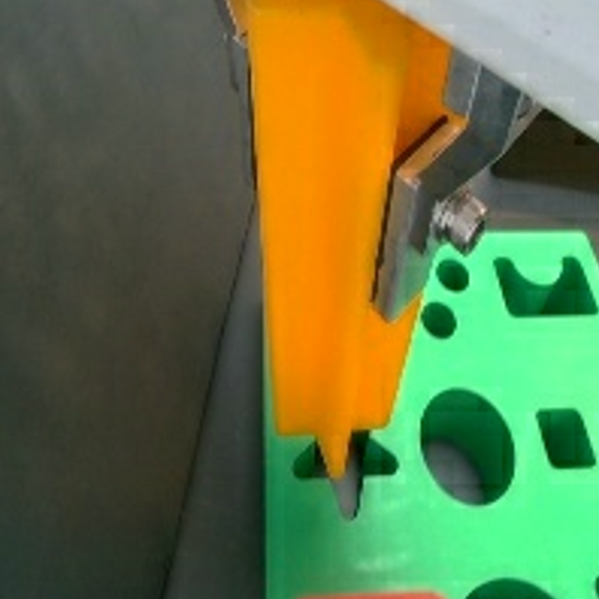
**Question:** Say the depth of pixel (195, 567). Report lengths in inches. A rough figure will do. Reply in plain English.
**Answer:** Measured from the camera, pixel (195, 567) is 11 in away.

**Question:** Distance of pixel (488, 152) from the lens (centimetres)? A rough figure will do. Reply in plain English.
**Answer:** Seen from the camera, pixel (488, 152) lies at a depth of 10 cm.

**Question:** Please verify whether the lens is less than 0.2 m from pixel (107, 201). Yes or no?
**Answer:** No.

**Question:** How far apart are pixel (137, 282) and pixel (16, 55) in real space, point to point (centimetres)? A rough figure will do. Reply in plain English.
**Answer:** Pixel (137, 282) and pixel (16, 55) are 11 cm apart.

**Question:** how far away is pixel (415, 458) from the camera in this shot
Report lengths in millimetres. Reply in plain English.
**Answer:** Pixel (415, 458) sits 254 mm from the camera.

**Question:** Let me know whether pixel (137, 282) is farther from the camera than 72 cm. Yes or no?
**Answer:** No.

